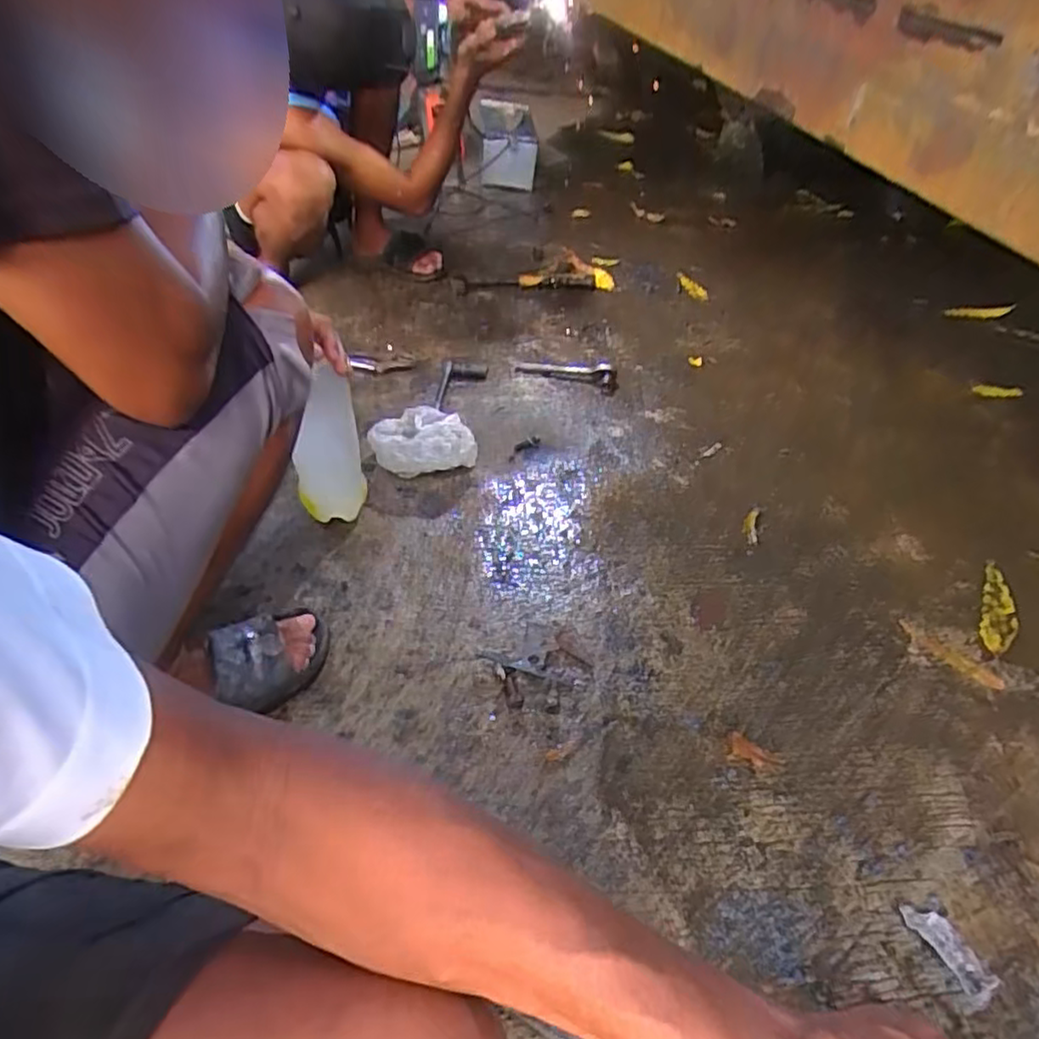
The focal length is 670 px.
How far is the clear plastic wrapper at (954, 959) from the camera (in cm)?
63.4
